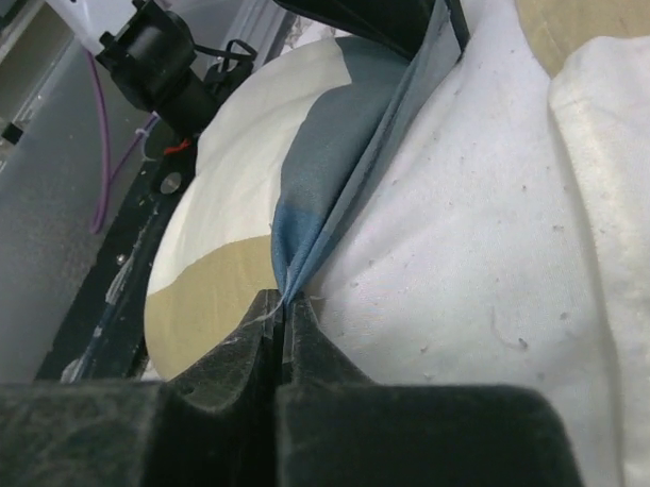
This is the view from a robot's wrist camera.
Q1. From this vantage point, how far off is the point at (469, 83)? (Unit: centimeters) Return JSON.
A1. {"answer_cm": 15.3}

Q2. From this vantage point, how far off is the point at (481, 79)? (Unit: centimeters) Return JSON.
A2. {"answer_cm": 15.1}

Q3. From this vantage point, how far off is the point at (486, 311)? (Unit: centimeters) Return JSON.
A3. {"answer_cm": 11.5}

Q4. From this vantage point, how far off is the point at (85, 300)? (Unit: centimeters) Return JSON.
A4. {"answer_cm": 48.7}

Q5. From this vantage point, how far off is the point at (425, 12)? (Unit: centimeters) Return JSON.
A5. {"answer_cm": 16.2}

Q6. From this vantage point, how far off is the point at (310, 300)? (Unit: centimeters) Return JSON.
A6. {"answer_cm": 14.1}

